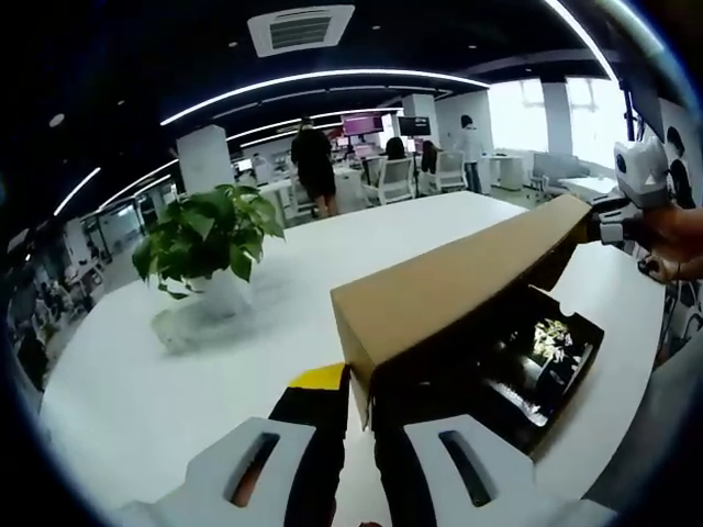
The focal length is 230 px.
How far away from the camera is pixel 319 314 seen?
0.459 metres

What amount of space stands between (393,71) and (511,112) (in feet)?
9.430

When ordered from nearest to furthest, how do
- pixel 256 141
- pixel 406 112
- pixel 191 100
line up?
1. pixel 191 100
2. pixel 256 141
3. pixel 406 112

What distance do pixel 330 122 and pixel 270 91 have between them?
2.229m

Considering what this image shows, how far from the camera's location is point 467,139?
3.040 m

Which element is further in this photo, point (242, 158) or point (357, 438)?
point (242, 158)

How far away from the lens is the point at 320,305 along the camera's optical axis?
0.486 m

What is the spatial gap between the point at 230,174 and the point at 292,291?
5274 millimetres

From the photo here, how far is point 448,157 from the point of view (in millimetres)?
2899

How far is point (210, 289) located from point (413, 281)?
0.485 metres

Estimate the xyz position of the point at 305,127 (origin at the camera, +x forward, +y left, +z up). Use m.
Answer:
(2.394, 0.643, 1.592)

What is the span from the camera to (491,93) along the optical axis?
392.2 centimetres

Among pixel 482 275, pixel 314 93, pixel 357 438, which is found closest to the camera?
pixel 482 275

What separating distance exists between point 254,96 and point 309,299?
5.072 meters

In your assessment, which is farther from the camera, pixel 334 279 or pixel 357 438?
pixel 334 279

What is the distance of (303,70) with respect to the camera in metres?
2.929

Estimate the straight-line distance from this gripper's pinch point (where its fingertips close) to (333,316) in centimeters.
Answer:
33.2

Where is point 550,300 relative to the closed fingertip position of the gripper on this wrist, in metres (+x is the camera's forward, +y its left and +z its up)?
(0.120, -0.274, -0.005)

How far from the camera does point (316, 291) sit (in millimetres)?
538

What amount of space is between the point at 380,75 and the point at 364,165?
2876mm

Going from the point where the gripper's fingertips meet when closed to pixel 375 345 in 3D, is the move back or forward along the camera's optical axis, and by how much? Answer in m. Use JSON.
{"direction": "back", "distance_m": 0.043}

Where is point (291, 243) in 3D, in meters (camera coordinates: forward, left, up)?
(0.848, 0.257, 0.068)

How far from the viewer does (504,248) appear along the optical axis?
0.126 metres

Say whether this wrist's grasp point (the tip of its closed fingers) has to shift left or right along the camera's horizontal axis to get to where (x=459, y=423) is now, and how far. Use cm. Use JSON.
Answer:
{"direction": "right", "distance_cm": 3.4}

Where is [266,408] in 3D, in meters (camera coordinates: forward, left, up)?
(0.271, 0.137, -0.217)

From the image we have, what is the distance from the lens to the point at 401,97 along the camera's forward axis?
18.268ft

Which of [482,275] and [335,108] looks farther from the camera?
[335,108]
